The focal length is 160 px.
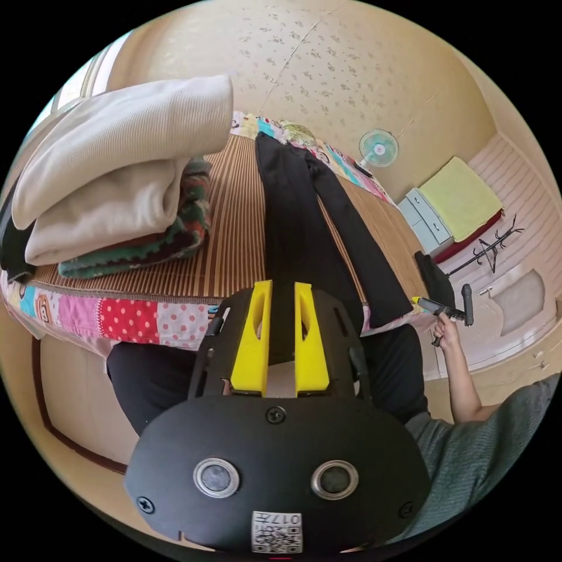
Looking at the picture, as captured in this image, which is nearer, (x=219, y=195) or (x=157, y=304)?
(x=157, y=304)

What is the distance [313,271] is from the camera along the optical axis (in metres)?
0.394

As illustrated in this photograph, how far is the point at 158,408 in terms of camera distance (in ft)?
0.515

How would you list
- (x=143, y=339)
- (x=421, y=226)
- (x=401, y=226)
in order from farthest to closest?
(x=421, y=226) > (x=401, y=226) > (x=143, y=339)

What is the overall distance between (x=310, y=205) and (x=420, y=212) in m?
2.277

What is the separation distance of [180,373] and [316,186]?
79.1 centimetres

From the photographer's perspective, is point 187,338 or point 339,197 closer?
point 187,338

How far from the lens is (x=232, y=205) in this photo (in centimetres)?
39.0

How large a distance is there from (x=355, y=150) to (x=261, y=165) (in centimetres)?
161.3

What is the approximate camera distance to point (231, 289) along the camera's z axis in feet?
0.955

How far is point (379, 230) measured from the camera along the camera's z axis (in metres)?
0.752

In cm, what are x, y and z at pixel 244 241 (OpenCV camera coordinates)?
(-8.9, -10.1, 35.5)

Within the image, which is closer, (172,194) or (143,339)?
(172,194)

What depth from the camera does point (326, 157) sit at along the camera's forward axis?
102.7cm

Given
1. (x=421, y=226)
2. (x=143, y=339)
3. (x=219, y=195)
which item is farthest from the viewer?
(x=421, y=226)

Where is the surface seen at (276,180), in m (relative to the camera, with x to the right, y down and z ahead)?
(-0.027, -0.384, 0.522)

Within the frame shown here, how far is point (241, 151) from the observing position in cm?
55.9

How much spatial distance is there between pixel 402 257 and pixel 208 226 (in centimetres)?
90.4

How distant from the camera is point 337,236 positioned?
1.760 feet

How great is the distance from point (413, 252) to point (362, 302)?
2.602 feet

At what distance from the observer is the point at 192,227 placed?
0.233 meters

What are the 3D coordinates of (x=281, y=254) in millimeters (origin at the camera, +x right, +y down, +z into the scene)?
(-5, -75, 377)

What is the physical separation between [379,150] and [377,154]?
4.2cm
